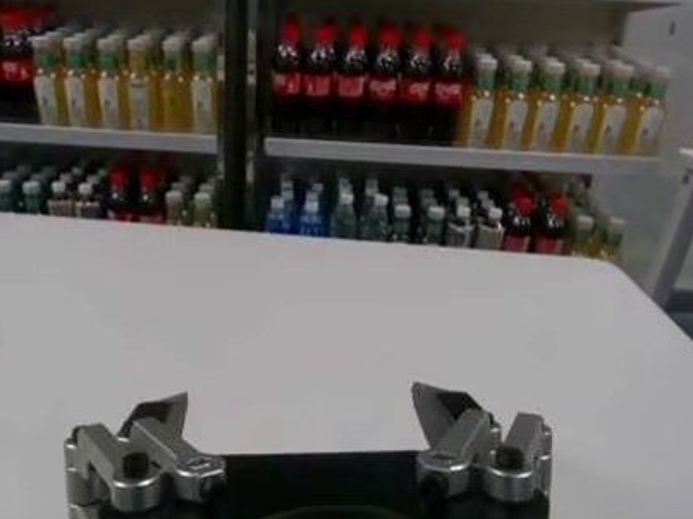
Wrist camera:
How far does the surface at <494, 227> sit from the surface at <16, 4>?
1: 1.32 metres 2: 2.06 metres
1: 1.32 metres
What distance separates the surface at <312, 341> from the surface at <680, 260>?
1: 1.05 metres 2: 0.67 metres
1: 1.05 metres
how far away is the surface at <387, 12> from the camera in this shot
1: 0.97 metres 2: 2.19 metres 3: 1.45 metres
3: 1.45 metres
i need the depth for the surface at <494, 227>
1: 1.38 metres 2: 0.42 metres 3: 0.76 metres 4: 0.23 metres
1: 1.38 metres
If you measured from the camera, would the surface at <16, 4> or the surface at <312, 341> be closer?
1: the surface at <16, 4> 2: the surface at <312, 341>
2: the surface at <312, 341>
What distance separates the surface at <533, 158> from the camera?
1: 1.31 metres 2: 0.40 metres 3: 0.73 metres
1: 1.31 metres
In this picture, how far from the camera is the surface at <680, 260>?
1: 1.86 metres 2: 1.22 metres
2: 1.22 metres
